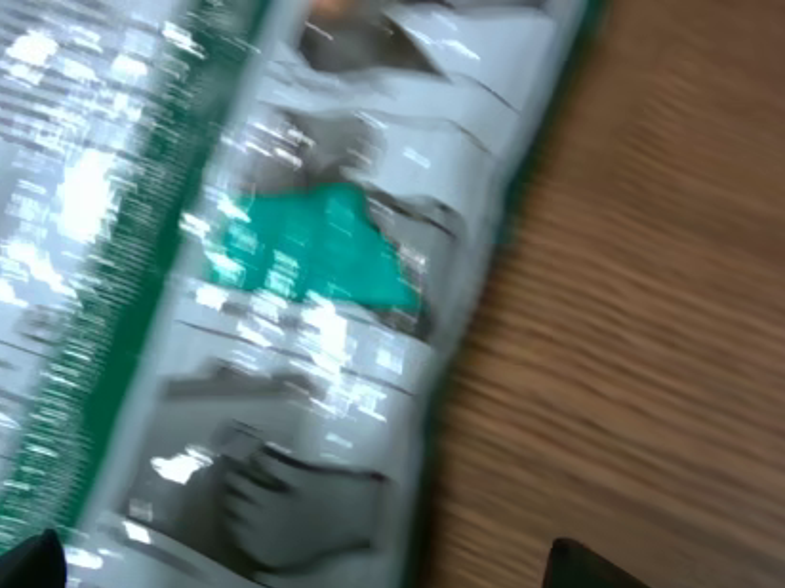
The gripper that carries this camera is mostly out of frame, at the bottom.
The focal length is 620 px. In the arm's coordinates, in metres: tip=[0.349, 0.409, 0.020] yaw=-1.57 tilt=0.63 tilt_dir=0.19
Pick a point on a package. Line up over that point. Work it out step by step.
Package: pixel (138, 349)
Where the gripper would land: (309, 557)
Offset right in the picture ≈ -0.035 m
Offset up in the picture ≈ 0.037 m
Picture right, in the arm's axes = (cos(yaw), sin(yaw)) = (cos(-1.57), sin(-1.57)) = (0.001, -1.000)
Picture up, in the arm's axes = (-sin(yaw), cos(yaw)) = (1.000, 0.001)
Move = offset right · picture right + offset up · picture up = -0.035 · (0.001, -1.000) + 0.037 · (1.000, 0.001) = (0.037, 0.035) m
Goal = tip + move = (0.349, 0.409) + (0.037, 0.035) = (0.386, 0.444) m
Length of the move = √(0.037² + 0.035²) = 0.051 m
Lined up before moving (within 0.02 m)? 0.051 ≥ 0.02, so no
